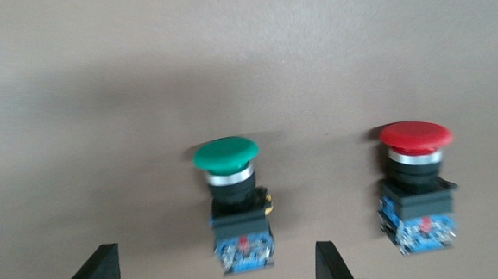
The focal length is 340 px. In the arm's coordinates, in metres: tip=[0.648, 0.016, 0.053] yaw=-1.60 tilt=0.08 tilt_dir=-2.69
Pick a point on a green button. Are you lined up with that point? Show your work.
Green button: at (229, 198)
Spot straight below the gripper: (218, 223)
Error right in the picture ≈ 0.007 m
Error up in the picture ≈ 0.014 m
Picture right, in the arm's axes = (cos(yaw), sin(yaw)) = (cos(-1.60), sin(-1.60)) = (-0.029, -1.000)
Picture up, in the arm's axes = (-sin(yaw), cos(yaw)) = (1.000, -0.029)
Move = error right * picture right + error up * picture up = 0.007 * (-0.029, -1.000) + 0.014 * (1.000, -0.029) = (0.014, -0.007) m
Goal = tip + move = (0.648, 0.016) + (0.014, -0.007) = (0.662, 0.009) m
Distance to move = sqrt(0.014^2 + (-0.007)^2) = 0.016 m
Lined up (within 0.02 m)? 0.016 < 0.02, so yes
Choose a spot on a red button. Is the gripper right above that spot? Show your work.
Red button: at (415, 178)
Spot straight below the gripper: (218, 223)
Error right in the picture ≈ 0.114 m
Error up in the picture ≈ 0.023 m
Picture right, in the arm's axes = (cos(yaw), sin(yaw)) = (cos(-1.60), sin(-1.60)) = (-0.029, -1.000)
Picture up, in the arm's axes = (-sin(yaw), cos(yaw)) = (1.000, -0.029)
Move = error right * picture right + error up * picture up = 0.114 * (-0.029, -1.000) + 0.023 * (1.000, -0.029) = (0.020, -0.115) m
Goal = tip + move = (0.648, 0.016) + (0.020, -0.115) = (0.668, -0.099) m
Distance to move = sqrt(0.020^2 + (-0.115)^2) = 0.117 m
Lined up (within 0.02 m)? 0.117 >= 0.02, so no
